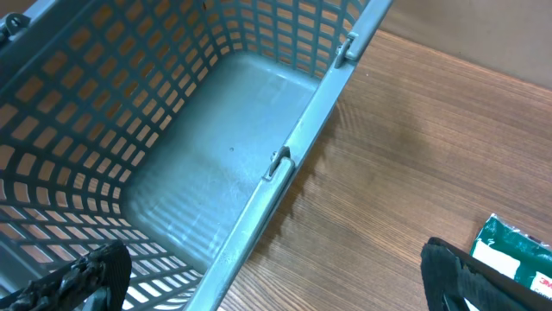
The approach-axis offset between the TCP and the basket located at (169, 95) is 375 millimeters.
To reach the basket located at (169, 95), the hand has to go left.
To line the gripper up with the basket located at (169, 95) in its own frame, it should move 173 millimeters left and 38 millimeters down.
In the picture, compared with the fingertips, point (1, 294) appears lower.
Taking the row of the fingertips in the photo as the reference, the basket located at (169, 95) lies above it.
